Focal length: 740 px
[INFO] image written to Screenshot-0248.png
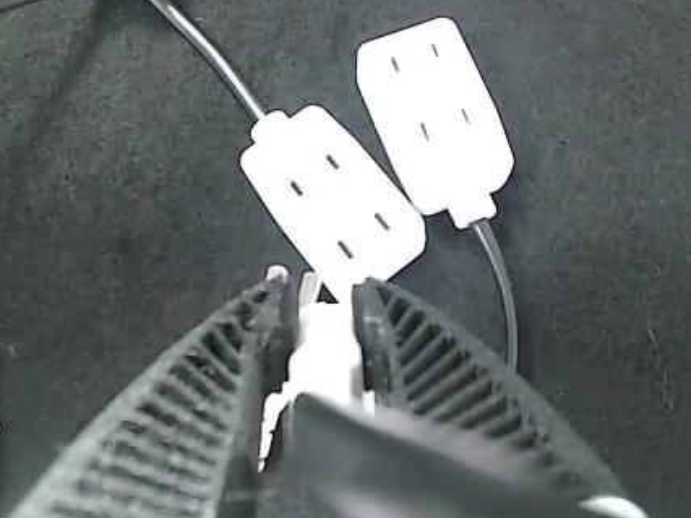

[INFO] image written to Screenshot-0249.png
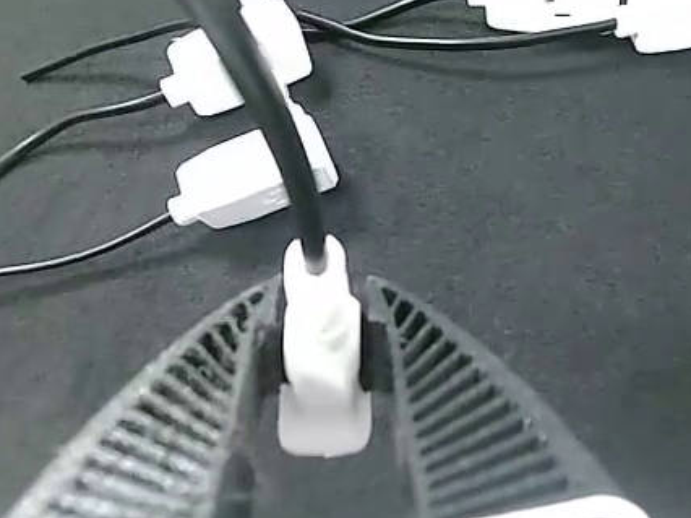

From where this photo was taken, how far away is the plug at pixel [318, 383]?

Approximately 12.1 cm.

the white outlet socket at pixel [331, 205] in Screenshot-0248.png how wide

I'd put it at 3.0 cm.

